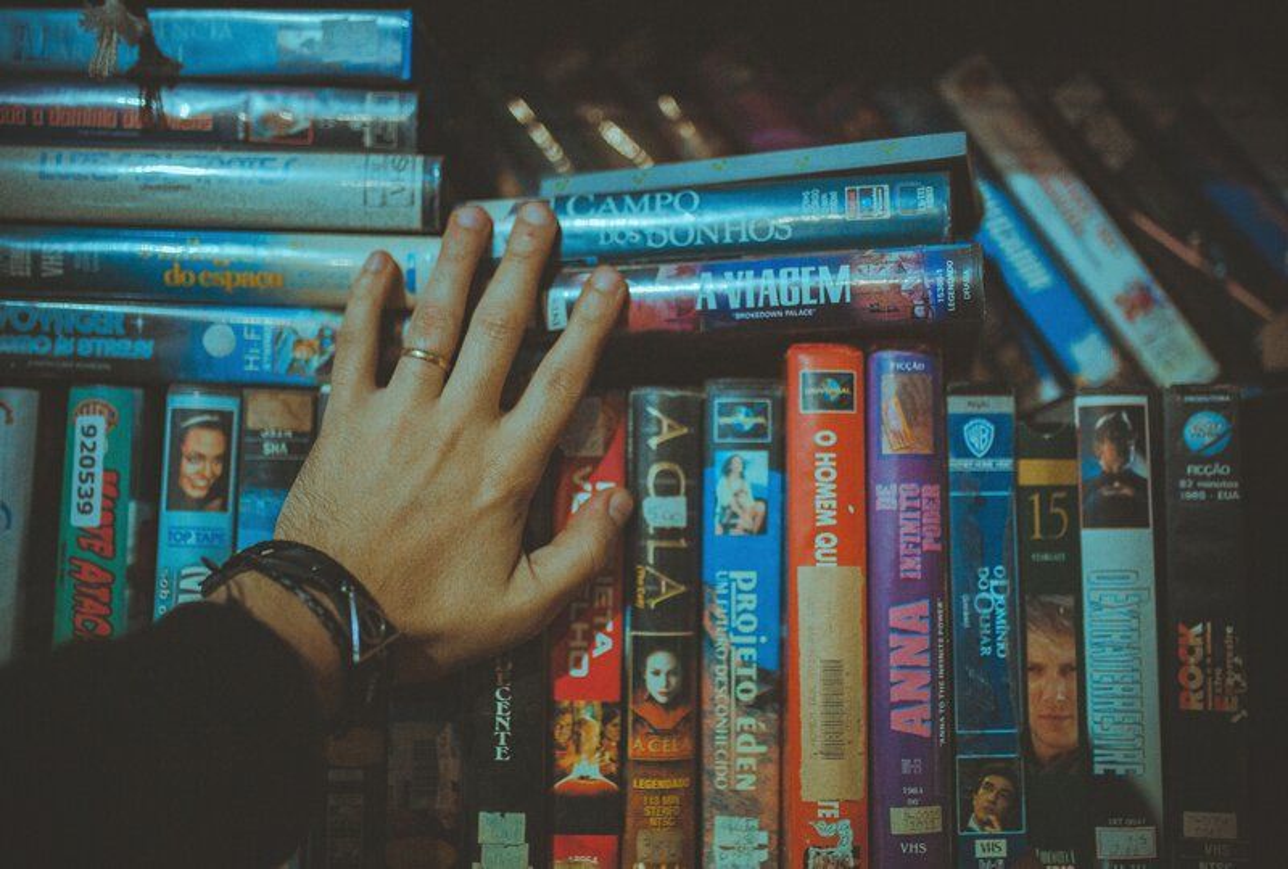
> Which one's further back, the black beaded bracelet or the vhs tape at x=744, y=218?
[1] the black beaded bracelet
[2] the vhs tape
2
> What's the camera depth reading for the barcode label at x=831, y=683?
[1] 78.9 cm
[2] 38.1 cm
2
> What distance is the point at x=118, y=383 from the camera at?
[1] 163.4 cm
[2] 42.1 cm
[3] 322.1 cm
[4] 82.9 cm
2
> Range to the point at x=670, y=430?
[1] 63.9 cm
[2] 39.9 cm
2
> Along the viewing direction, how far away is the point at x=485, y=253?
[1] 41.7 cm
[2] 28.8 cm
1
